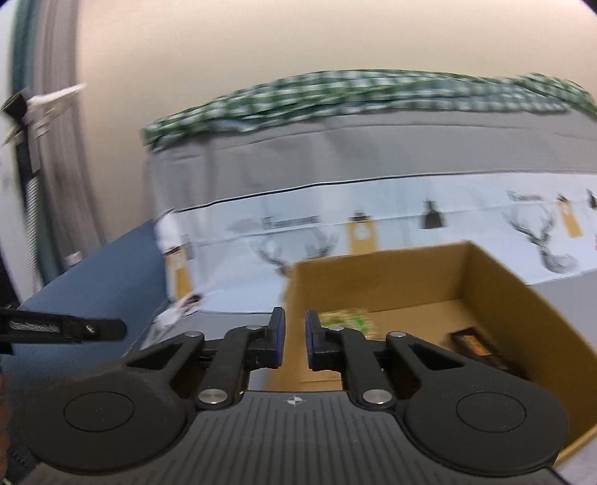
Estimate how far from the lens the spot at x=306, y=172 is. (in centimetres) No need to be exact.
62 cm
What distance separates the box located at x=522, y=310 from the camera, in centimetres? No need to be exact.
24 cm
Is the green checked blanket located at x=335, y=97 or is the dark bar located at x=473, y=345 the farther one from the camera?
the green checked blanket
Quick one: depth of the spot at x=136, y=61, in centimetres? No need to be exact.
70 cm
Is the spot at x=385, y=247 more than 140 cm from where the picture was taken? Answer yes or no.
no
